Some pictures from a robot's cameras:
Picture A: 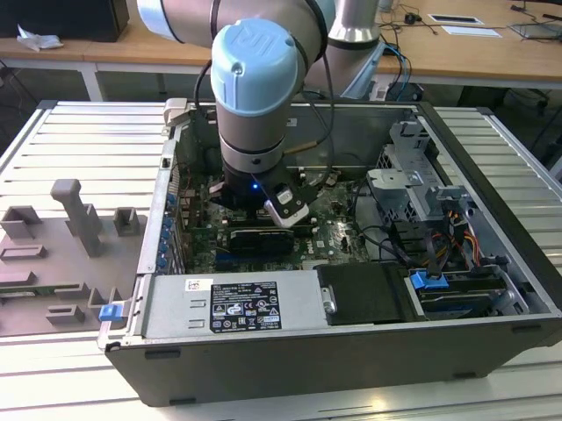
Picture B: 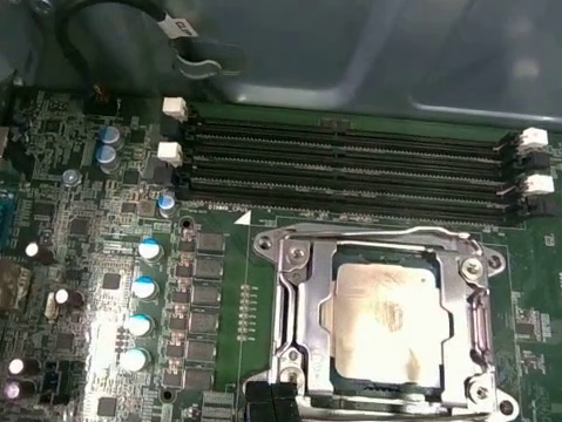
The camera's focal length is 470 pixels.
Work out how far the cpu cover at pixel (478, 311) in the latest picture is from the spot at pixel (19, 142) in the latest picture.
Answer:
0.190 meters
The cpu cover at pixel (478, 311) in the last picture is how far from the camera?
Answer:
0.184 meters
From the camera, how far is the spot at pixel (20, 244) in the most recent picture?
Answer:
0.175 meters
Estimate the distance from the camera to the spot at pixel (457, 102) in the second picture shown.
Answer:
0.206 meters
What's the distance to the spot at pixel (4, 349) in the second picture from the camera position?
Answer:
0.162 meters
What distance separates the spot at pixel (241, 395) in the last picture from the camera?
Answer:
0.168 meters
